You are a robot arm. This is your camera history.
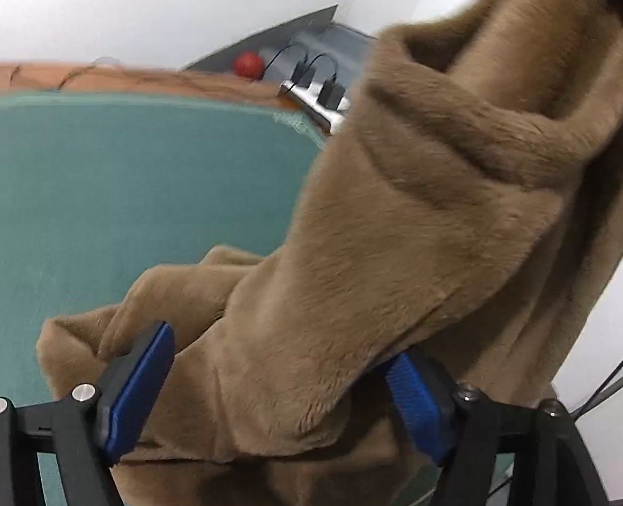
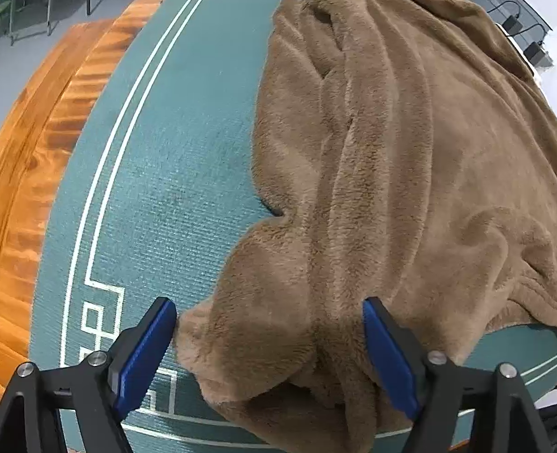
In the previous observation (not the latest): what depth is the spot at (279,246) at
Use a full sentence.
The range from the camera to the spot at (279,246) is 397 millimeters.

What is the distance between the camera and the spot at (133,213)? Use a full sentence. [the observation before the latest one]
The spot at (133,213) is at a depth of 338 millimeters.

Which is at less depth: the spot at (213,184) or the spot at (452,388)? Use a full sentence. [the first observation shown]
Out of the spot at (213,184) and the spot at (452,388), closest to the camera is the spot at (452,388).

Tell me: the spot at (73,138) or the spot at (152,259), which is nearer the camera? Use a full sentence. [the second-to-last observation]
Depth-wise, of the spot at (73,138) and the spot at (152,259), the nearer is the spot at (152,259).

